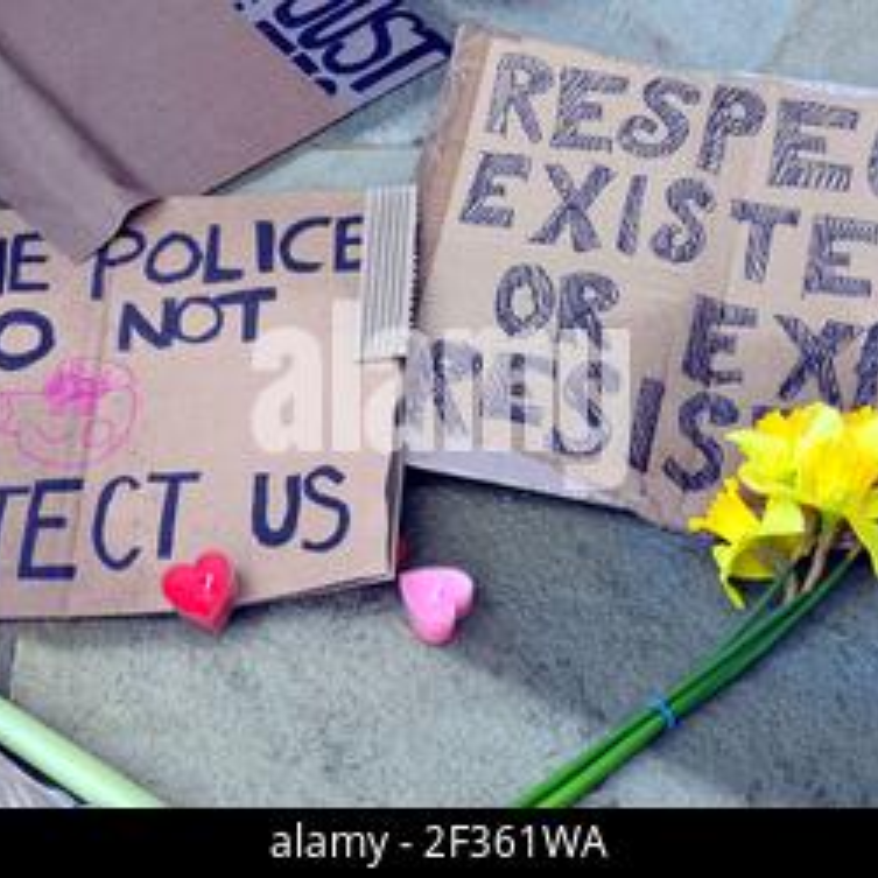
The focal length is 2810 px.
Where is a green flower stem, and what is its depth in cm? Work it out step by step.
Position in the image: (683, 697)
Edges: (519, 806), (858, 554)
Apparent span = √((858 - 519)² + (806 - 554)²) = 422 px
Real span ≈ 23.3 cm
Depth = focal length · real span / apparent span = 2810 · 23.3 / 422 = 155.1 cm
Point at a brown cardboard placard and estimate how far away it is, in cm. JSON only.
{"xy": [809, 299], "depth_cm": 169.2}
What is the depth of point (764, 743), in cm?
154.9
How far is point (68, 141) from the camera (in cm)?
177.0
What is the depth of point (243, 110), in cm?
181.9
